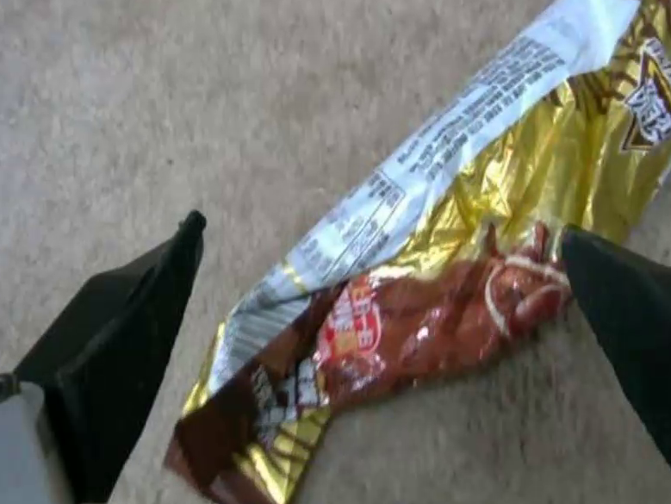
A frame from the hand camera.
In camera coordinates, the point at <237, 18> has a depth of 7.6 in.
Taking depth into account, the point at <122, 16> and the point at <40, 167> are 2.6 in apart.
As far as I can tell, the point at <130, 149> is 7.9 in from the camera.
The distance between the camera and the point at <157, 34> comes out to 8.0 in.
The camera is separated from the point at <40, 167> by 8.0 in.
In camera coordinates, the point at <122, 16> has a depth of 8.1 in.
